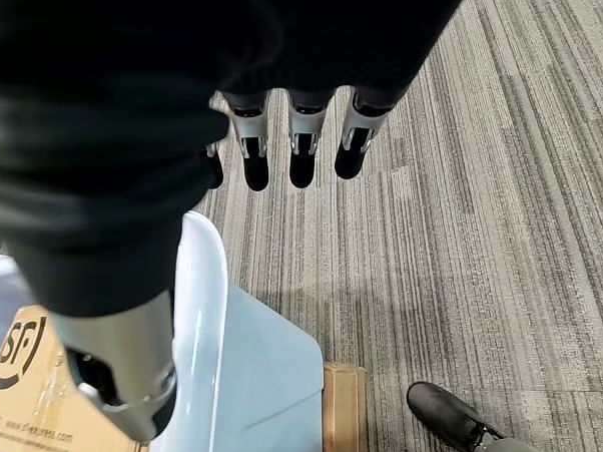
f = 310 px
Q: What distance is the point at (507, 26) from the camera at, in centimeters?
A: ~75.1 centimeters
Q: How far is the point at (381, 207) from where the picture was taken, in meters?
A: ~0.665 meters
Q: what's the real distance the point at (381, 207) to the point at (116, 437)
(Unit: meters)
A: ~0.570 meters
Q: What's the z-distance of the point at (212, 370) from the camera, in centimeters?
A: ~15.8 centimeters
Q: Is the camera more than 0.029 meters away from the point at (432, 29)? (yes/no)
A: Yes
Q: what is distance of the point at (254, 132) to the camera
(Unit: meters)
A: ~0.156 meters
